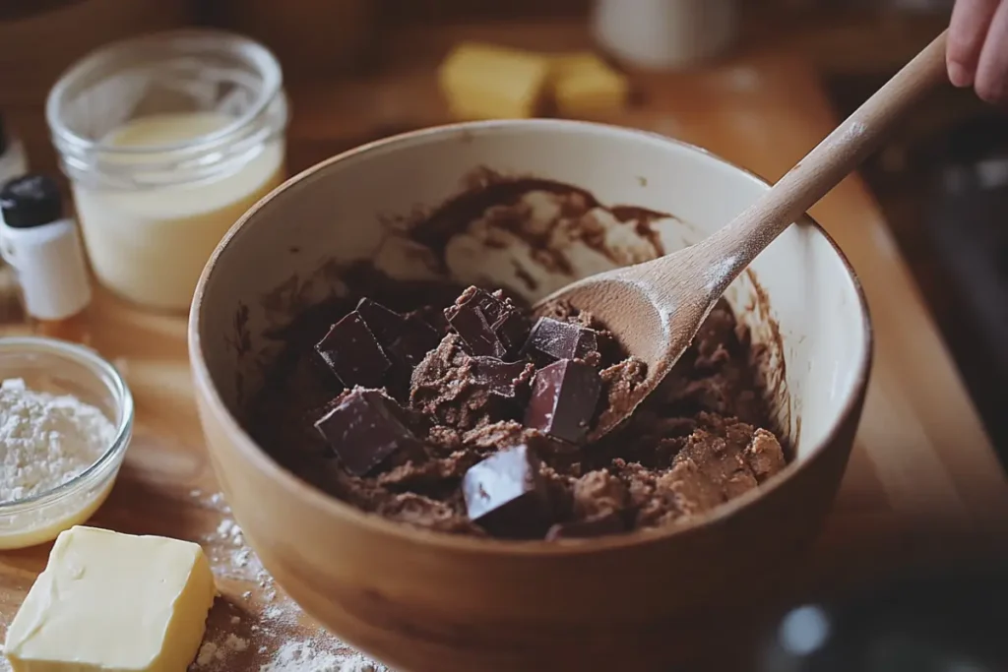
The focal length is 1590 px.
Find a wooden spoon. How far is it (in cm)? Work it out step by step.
Position in the image: (720, 259)
Endpoints: (590, 437), (943, 59)
Size in the image = sqrt((943 - 590)^2 + (437 - 59)^2) = 517 px
Physical size ≈ 17.5 cm
Distance from the camera = focal length * physical size / size in the image = 1590 * 17.5 / 517 = 53.8 cm
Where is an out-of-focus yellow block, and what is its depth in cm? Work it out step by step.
Position in the image: (493, 82)
Endpoints: (438, 80), (547, 83)
Size in the image = sqrt((547 - 438)^2 + (83 - 80)^2) = 109 px
Physical size ≈ 5.3 cm
Distance from the camera = focal length * physical size / size in the image = 1590 * 5.3 / 109 = 77.3 cm
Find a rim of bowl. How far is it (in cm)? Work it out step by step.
Position in the image: (491, 542)
Endpoints: (194, 361), (864, 391)
Size in the image = sqrt((864 - 194)^2 + (391 - 361)^2) = 671 px
Physical size ≈ 18.9 cm
Distance from the camera = focal length * physical size / size in the image = 1590 * 18.9 / 671 = 44.8 cm
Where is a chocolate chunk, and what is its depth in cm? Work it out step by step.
Position in the image: (365, 429)
Endpoints: (316, 428), (409, 429)
Size in the image = sqrt((409 - 316)^2 + (429 - 428)^2) = 93 px
Physical size ≈ 3.0 cm
Distance from the camera = focal length * physical size / size in the image = 1590 * 3.0 / 93 = 51.3 cm
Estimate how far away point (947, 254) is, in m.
0.797
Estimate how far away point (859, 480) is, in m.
0.598
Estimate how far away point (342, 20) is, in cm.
81.5
